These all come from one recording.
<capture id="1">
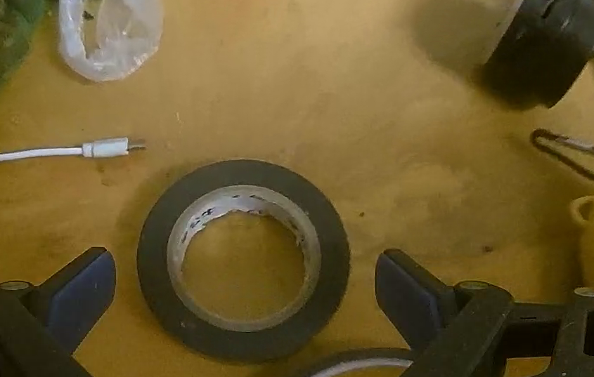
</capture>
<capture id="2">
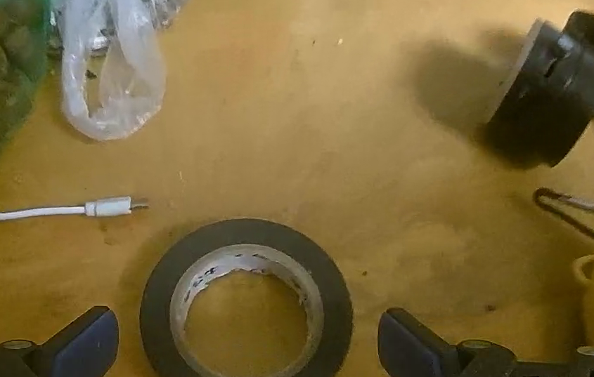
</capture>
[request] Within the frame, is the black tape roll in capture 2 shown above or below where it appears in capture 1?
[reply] below
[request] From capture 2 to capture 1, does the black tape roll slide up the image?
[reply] yes
